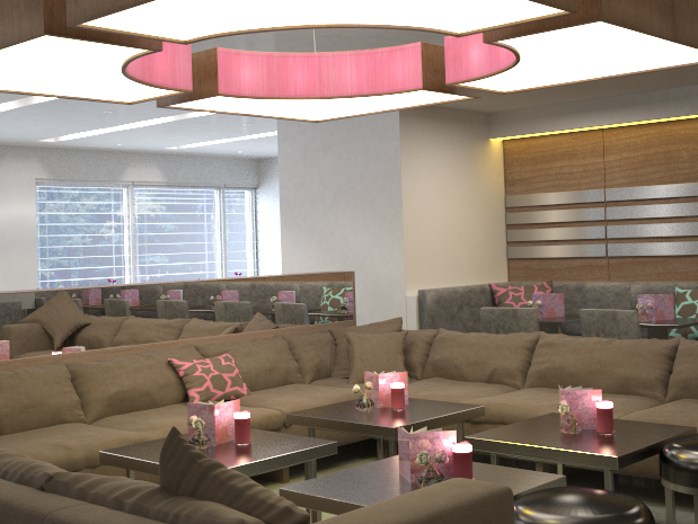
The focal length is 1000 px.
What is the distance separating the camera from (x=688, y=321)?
19.7ft

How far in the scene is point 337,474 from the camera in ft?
11.1

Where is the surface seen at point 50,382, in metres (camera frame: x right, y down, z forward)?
(-1.38, 0.56, 4.64)

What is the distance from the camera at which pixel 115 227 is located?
1306cm

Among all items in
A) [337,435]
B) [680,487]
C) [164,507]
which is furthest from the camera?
[337,435]

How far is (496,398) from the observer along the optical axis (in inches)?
196

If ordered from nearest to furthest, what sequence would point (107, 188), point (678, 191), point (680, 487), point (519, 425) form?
1. point (680, 487)
2. point (519, 425)
3. point (678, 191)
4. point (107, 188)

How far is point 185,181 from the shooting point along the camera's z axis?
45.0 ft

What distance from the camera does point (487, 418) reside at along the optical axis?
4.90 m

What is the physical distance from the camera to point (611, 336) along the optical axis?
5.75m

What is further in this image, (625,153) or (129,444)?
(625,153)

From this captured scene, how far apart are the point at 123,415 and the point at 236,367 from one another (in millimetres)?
730

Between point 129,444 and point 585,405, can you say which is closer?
point 585,405

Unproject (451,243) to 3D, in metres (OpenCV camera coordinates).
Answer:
(0.76, -0.14, 7.42)

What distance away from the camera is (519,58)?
3.89 meters

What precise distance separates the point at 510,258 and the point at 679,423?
374cm

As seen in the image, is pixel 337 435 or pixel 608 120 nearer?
pixel 337 435

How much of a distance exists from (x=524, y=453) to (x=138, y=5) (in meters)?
2.14

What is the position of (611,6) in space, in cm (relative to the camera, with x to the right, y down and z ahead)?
(88, -86, 330)

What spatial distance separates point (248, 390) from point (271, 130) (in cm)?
618

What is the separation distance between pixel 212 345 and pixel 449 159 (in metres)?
2.74

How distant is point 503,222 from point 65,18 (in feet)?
17.0

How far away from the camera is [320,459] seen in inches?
220
